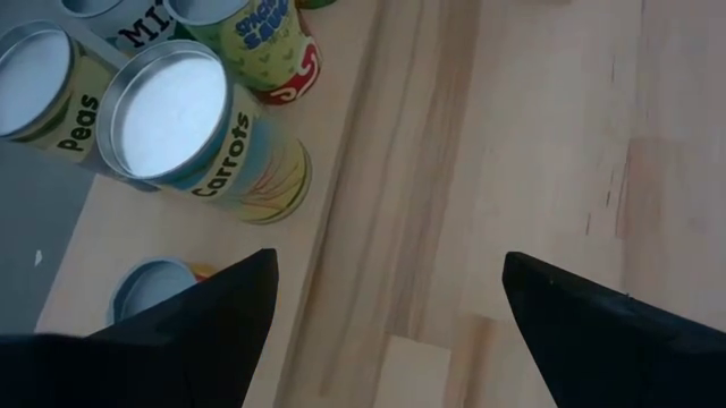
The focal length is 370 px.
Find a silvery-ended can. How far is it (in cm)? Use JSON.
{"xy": [190, 137], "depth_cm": 15.3}
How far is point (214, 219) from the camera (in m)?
0.254
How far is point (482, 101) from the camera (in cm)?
27.7
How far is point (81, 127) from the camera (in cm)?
19.5
